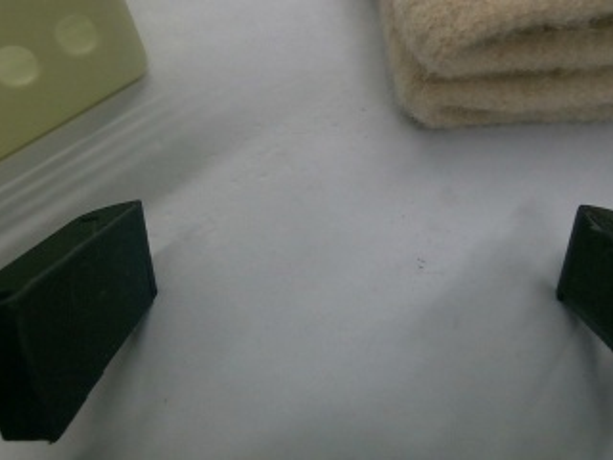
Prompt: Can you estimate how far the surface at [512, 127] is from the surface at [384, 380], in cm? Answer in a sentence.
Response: The segment joining the surface at [384, 380] and the surface at [512, 127] has a length of 8.0 cm.

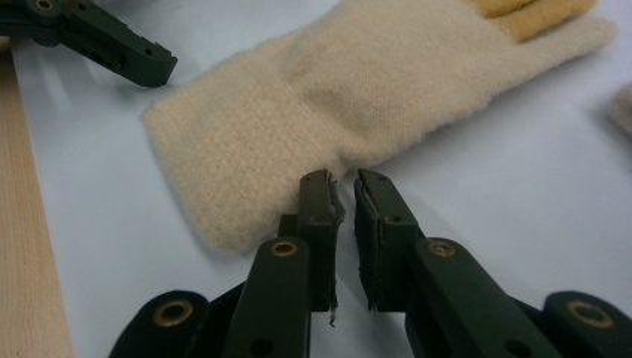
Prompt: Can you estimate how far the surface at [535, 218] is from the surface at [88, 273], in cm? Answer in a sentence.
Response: The segment joining the surface at [88, 273] and the surface at [535, 218] has a length of 16.1 cm.

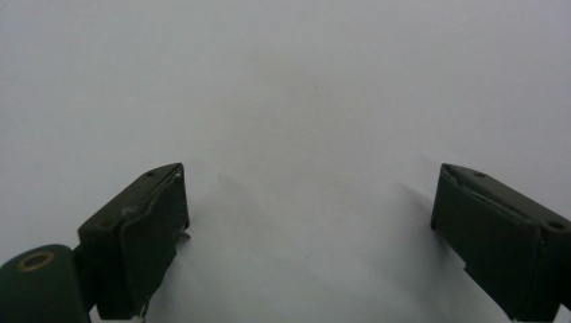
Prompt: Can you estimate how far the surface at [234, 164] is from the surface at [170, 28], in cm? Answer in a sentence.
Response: The segment joining the surface at [170, 28] and the surface at [234, 164] has a length of 8.5 cm.

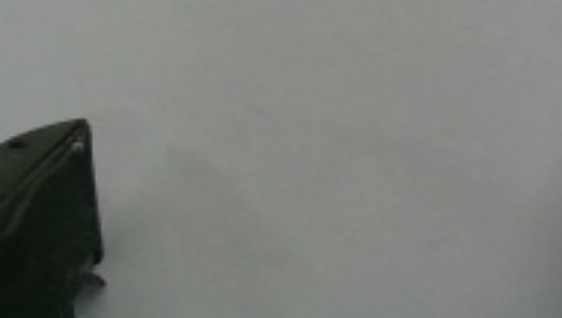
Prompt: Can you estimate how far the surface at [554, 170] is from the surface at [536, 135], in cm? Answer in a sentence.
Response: The segment joining the surface at [536, 135] and the surface at [554, 170] has a length of 0.7 cm.

